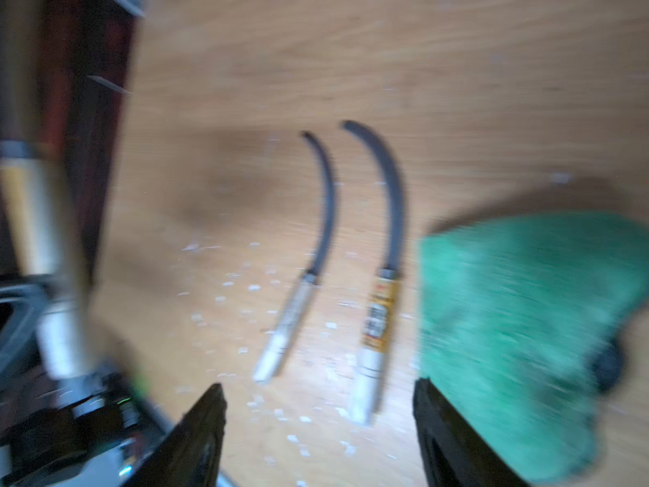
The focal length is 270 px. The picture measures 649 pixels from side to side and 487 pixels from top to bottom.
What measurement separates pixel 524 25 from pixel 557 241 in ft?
0.574

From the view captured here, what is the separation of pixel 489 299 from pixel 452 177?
11.0cm

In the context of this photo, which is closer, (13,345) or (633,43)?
(13,345)

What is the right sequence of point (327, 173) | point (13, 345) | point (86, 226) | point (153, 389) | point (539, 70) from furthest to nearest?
point (86, 226) > point (153, 389) > point (327, 173) > point (539, 70) > point (13, 345)

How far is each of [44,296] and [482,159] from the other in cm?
31.8

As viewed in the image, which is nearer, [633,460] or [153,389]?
[633,460]

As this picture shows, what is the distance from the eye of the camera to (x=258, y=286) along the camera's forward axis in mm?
352

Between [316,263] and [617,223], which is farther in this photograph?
[316,263]

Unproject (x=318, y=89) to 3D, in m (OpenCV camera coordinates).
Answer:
(-0.008, -0.171, 0.323)

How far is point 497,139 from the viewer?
9.08 inches

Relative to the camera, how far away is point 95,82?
0.593 meters

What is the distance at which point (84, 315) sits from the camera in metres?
0.166

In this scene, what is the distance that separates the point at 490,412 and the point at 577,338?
2.53 inches

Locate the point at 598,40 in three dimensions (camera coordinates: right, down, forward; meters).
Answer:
(0.196, -0.137, 0.204)

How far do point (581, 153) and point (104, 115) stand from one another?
84.9 centimetres

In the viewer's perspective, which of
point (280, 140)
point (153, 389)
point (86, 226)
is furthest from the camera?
point (86, 226)

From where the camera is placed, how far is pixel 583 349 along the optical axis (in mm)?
166

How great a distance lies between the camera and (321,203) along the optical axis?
311 mm

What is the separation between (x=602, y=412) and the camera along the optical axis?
7.56 inches

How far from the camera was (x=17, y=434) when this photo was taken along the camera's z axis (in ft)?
1.084

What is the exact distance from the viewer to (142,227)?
50.9 cm

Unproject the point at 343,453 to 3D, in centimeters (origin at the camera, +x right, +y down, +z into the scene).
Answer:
(1.9, 20.0, 28.1)
